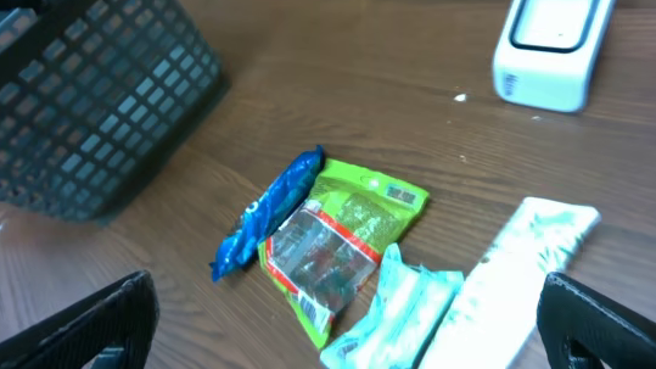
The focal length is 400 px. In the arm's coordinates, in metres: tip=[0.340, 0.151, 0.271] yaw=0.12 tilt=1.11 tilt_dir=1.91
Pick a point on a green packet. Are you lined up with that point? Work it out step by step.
Green packet: pixel (320, 255)
Where the gripper would land, going straight down: below the picture
Offset right in the picture: about -0.137 m
Offset up in the picture: about 0.120 m
Picture right, in the arm's axes = (cos(yaw), sin(yaw)) = (cos(0.12), sin(0.12)) = (0.993, 0.120)
Picture up, in the arm's axes = (-sin(yaw), cos(yaw)) = (-0.120, 0.993)
Move = offset right * picture right + offset up * picture up = -0.137 * (0.993, 0.120) + 0.120 * (-0.120, 0.993) = (-0.150, 0.103) m
Target = tip + move = (0.340, 0.151) + (-0.150, 0.103) = (0.190, 0.254) m
Distance to move = sqrt((-0.150)^2 + 0.103^2) = 0.182 m
Lined up (within 0.02 m)? 0.182 >= 0.02, so no
